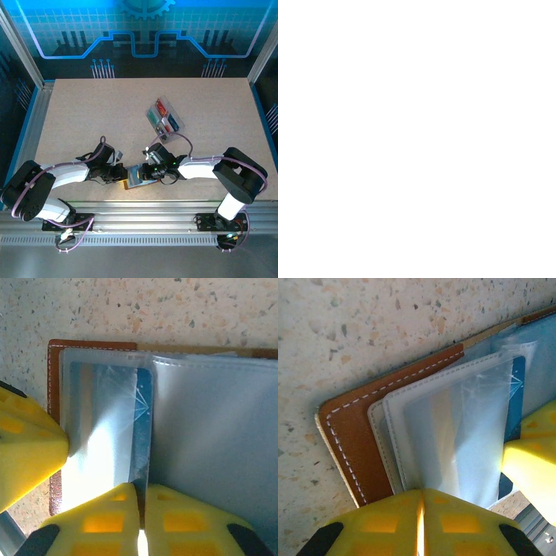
Q1. What do the fingertips have to move, sideways, up/down and forward/back, to reach the sleeved blue card at (121, 413)?
A1. Left by 0.3 inches, up by 1.0 inches, forward by 0.7 inches

